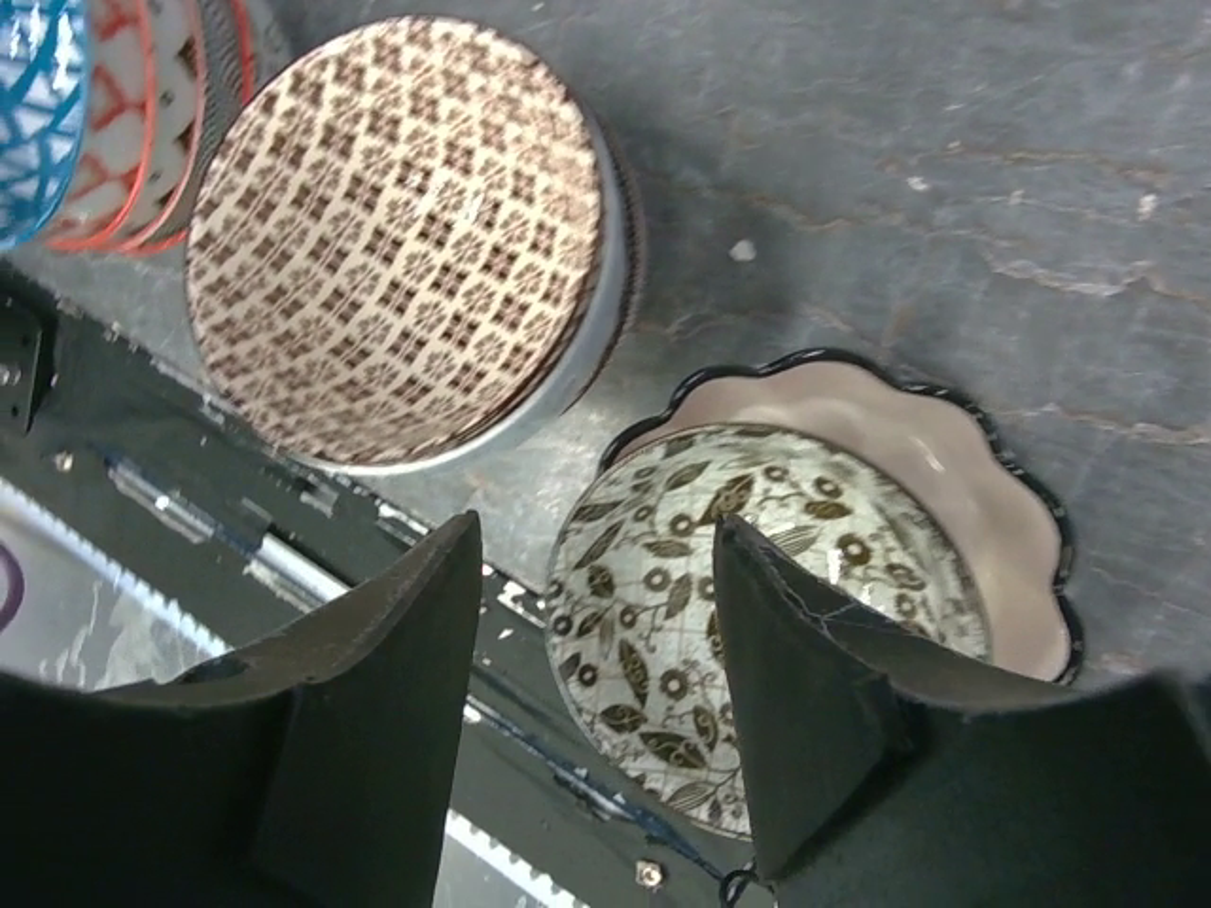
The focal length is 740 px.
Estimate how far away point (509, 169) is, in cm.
21.5
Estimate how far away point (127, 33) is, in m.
0.20
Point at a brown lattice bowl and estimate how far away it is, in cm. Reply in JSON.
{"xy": [413, 269], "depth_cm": 23.1}
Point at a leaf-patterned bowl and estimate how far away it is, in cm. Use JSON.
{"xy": [632, 632], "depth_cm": 23.9}
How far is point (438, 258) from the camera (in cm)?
23.0
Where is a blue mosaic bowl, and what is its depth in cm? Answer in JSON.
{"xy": [44, 33], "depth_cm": 25.4}
